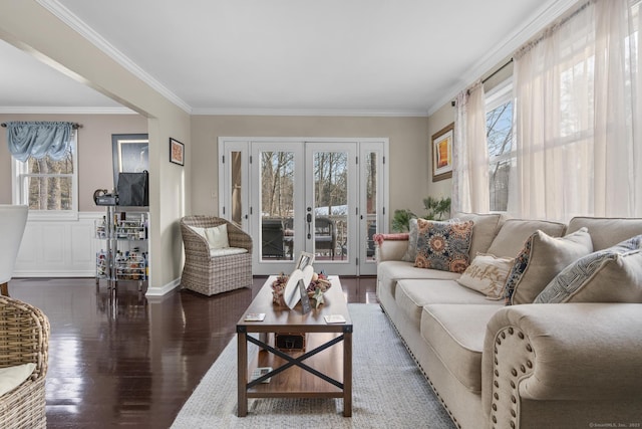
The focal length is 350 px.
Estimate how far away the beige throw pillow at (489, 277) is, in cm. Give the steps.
Edges: (457, 279), (504, 294)
Physical size ≈ 30.3 cm
Size in pixels = sqrt((504 - 457)^2 + (294 - 279)^2) = 49 px
Depth = focal length * physical size / size in pixels = 350 * 30.3 / 49 = 216.4 cm
